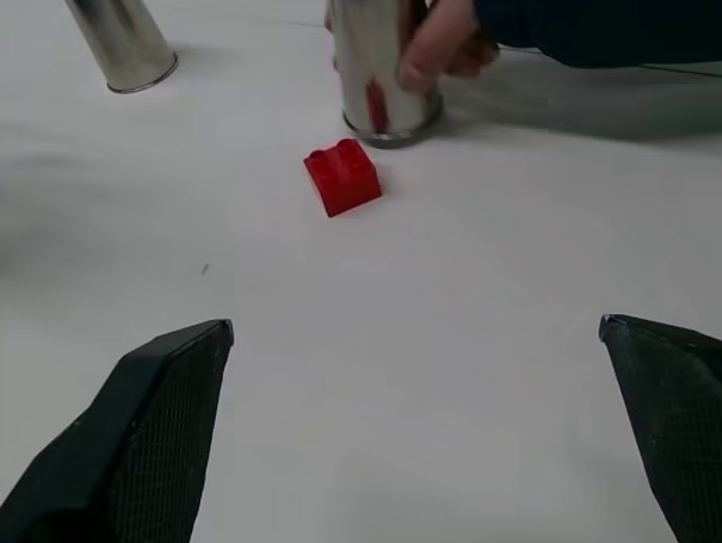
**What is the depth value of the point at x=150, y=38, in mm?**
Approximately 419 millimetres

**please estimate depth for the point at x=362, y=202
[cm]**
Approximately 29.7 centimetres

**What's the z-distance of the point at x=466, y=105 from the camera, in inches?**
Approximately 13.3 inches

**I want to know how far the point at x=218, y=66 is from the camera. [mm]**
Approximately 425 millimetres

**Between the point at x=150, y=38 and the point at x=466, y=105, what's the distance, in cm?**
Approximately 24.9 centimetres

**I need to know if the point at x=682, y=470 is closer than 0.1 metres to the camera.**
Yes

